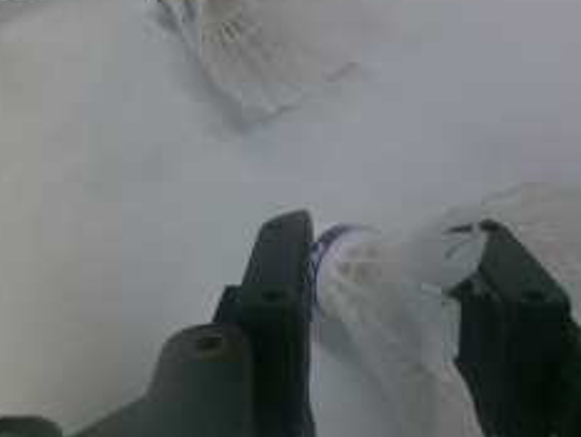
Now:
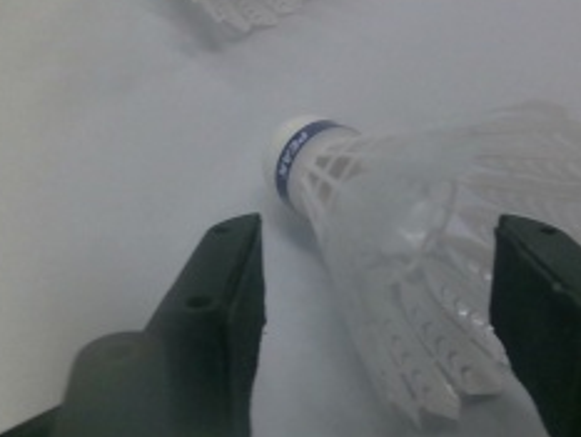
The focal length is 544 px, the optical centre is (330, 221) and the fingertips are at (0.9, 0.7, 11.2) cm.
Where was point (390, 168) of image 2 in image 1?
[409, 261]
